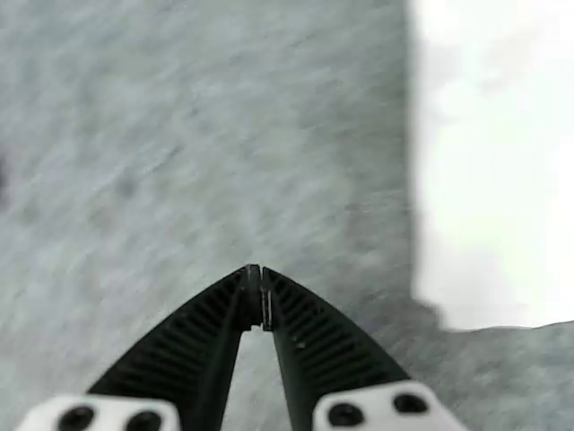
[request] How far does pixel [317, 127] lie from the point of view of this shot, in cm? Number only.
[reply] 19.0
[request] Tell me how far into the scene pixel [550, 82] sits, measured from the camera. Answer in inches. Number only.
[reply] 7.5
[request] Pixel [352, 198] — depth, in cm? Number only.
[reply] 19.8
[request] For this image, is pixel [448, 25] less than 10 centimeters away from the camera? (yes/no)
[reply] no
